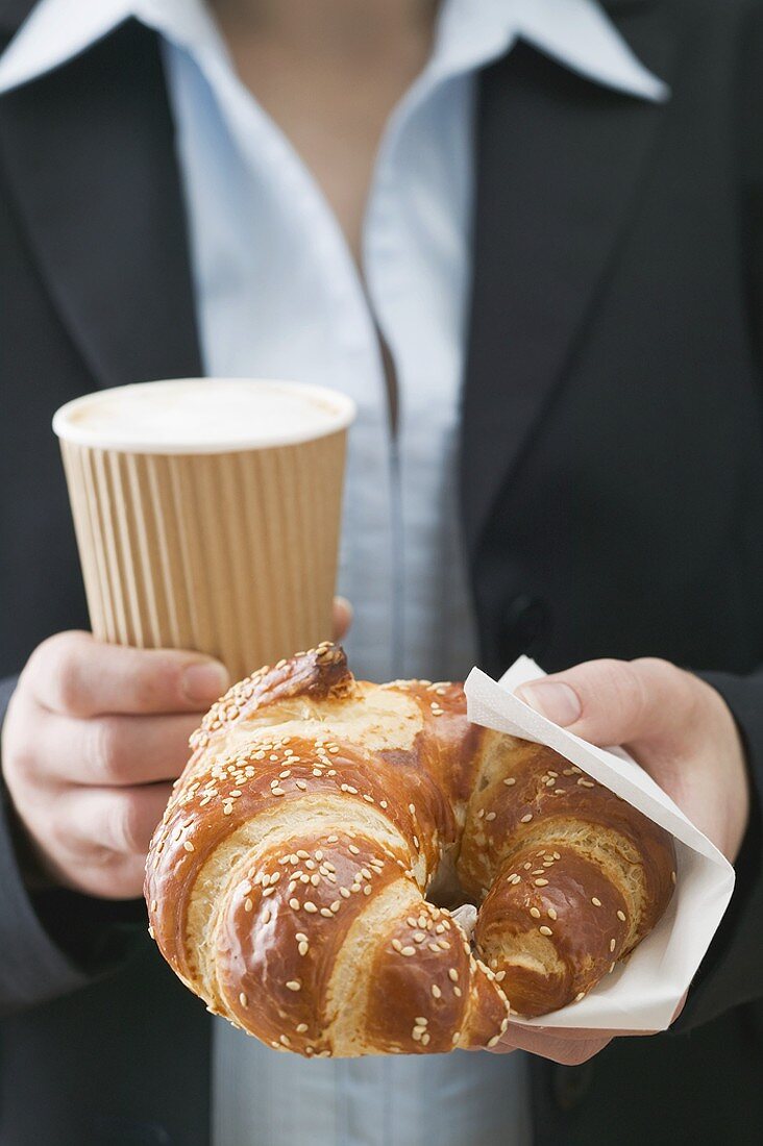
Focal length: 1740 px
Measured across, the croissant comes to 13.0 cm.
The true length of the cup rim, not its pixel size, is 9.2 cm.
A grasp on the paper coffee cup requires a jaw opening of about 9.6 cm.
